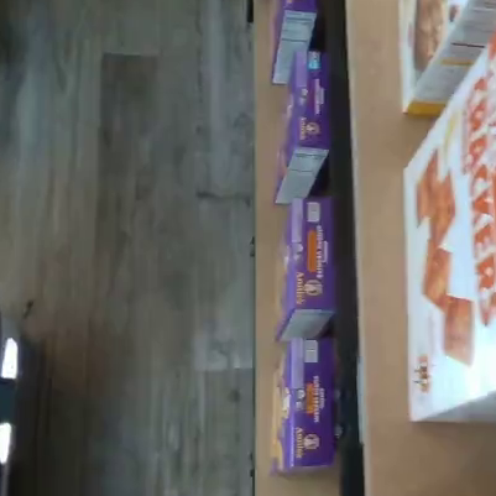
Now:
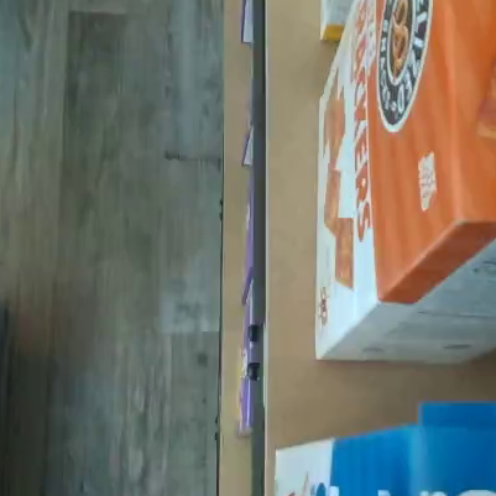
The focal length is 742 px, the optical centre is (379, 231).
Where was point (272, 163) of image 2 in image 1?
[363, 233]
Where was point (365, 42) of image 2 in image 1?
[485, 142]
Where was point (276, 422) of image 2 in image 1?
[378, 483]
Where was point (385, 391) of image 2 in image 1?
[476, 452]
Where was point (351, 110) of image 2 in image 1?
[466, 199]
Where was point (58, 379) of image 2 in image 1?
[95, 417]
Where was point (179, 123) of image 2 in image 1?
[210, 162]
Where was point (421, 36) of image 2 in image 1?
out of view
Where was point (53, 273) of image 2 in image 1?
[89, 312]
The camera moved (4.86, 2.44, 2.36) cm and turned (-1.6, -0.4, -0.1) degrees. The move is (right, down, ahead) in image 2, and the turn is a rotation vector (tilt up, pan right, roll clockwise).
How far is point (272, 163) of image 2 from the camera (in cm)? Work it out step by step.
In image 1: (363, 233)
Lens distortion: small
With the camera's turn undone = (363, 233) rotated by (1.6, 0.4, 0.1) degrees = (368, 212)
Disparity in x = 368 − 272 = 96 px
Pixels from centre = 368 − 379 = -11 px
Depth = (focal length × move right − pixels from centre × move ahead) / disparity = (742 × 4.86 − (-11) × 2.36) / 96 = (3606.12 − (-25.96)) / 96 = 3632.08 / 96 = 37.8 cm
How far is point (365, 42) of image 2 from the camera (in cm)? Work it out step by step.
In image 1: (485, 142)
Lens distortion: small
With the camera's turn undone = (485, 142) rotated by (1.6, 0.4, 0.1) degrees = (491, 121)
Disparity in x = 491 − 365 = 126 px
Pixels from centre = 491 − 379 = 112 px
Depth = (focal length × move right − pixels from centre × move ahead) / disparity = (742 × 4.86 − 112 × 2.36) / 126 = (3606.12 − 264.32) / 126 = 3341.8 / 126 = 26.5 cm
